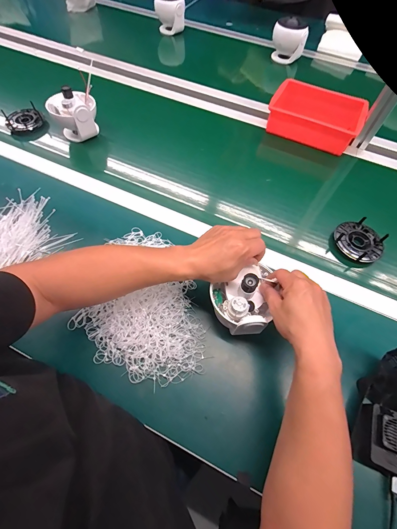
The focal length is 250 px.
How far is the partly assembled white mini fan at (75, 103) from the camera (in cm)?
67.4
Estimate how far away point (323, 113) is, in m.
0.686
